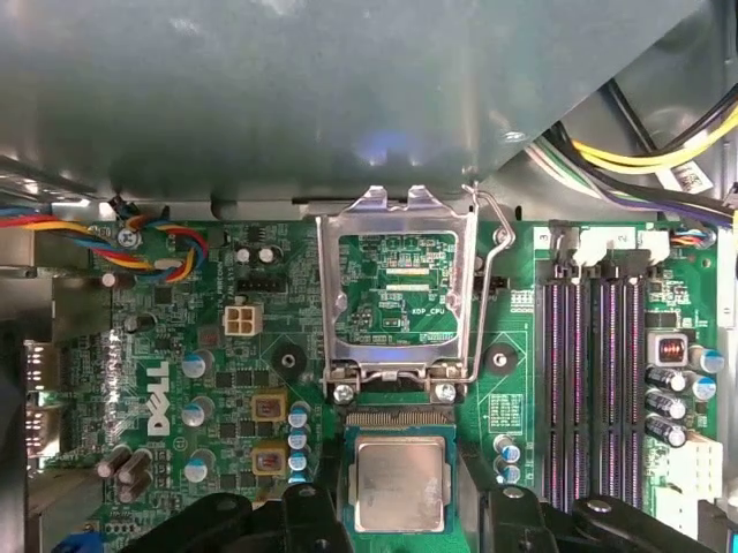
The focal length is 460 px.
Input: What's the depth to the cpu seen at <400, 483> (cm)?
Output: 15.4 centimetres
Input: What's the camera's distance to the surface at <272, 493> (cm)?
Output: 15.7 centimetres
Input: From this vantage point, how far off is the surface at <375, 154> (cm)?
Output: 10.8 centimetres
